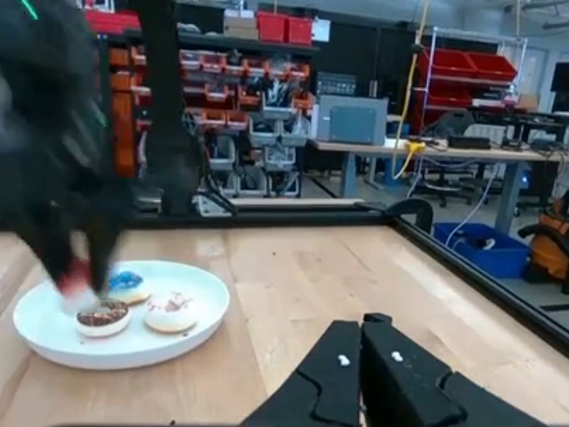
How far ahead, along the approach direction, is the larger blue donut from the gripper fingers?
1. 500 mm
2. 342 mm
2
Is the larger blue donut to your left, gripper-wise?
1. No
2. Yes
2
